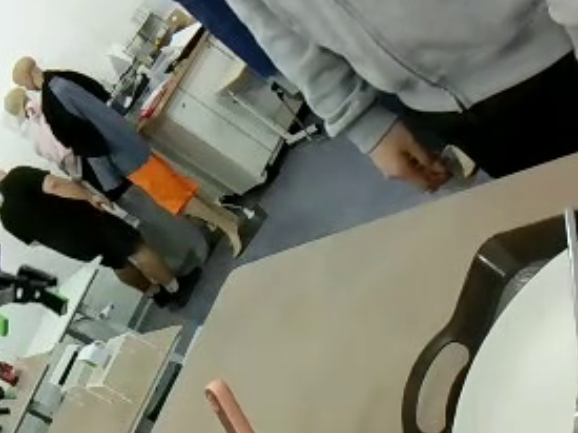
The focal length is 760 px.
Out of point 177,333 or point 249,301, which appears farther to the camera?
point 177,333

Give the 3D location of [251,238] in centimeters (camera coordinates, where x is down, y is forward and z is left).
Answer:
(12.4, 436.8, 21.5)

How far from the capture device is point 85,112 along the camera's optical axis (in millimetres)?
4084

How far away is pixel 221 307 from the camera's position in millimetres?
1264

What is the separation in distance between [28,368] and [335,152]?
2.118 m

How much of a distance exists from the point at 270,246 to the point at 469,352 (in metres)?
3.418

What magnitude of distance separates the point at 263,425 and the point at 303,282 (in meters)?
0.226

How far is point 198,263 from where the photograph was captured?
473.2cm

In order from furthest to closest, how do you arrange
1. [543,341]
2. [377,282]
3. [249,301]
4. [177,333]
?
[177,333] > [249,301] > [377,282] > [543,341]

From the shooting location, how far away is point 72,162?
4.322m

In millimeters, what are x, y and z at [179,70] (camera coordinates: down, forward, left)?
(-826, 4214, 603)

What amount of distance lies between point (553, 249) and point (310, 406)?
0.343m

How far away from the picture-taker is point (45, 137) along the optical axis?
14.160 ft

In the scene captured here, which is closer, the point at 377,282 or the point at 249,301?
the point at 377,282

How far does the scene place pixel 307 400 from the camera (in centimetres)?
83.6

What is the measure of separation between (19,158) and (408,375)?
464.6cm

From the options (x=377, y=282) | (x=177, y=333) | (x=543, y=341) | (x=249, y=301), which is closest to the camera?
(x=543, y=341)

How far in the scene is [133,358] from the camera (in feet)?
7.244

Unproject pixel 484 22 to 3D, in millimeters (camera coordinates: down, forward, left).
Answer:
(-204, 760, -201)

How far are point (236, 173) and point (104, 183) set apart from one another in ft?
2.533

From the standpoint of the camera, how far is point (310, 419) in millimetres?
805

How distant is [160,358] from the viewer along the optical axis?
210.0cm
